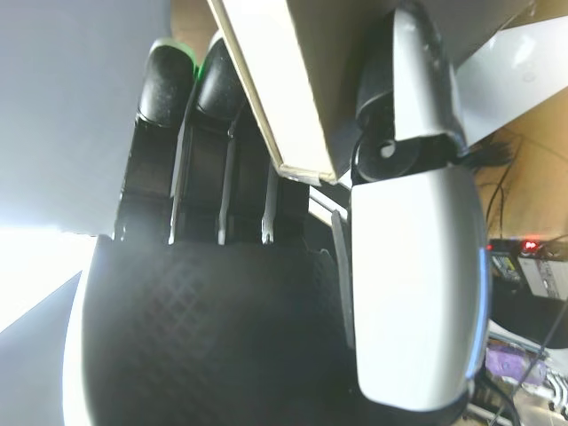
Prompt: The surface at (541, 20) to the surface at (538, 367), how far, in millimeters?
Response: 1009 mm.

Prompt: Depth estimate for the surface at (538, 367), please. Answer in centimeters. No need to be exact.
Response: 91 cm.

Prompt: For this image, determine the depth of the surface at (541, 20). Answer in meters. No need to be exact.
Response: 0.35 m.

